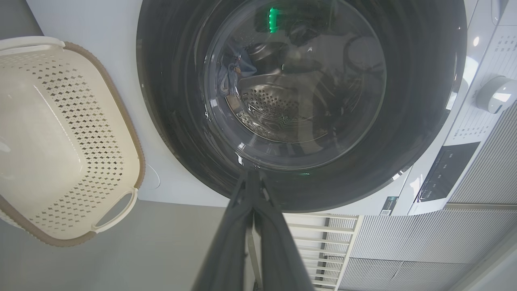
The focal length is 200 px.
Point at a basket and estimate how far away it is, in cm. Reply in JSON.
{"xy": [72, 164], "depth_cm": 39.6}
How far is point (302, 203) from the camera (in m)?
0.397
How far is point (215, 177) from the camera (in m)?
0.377
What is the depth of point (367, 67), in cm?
29.0
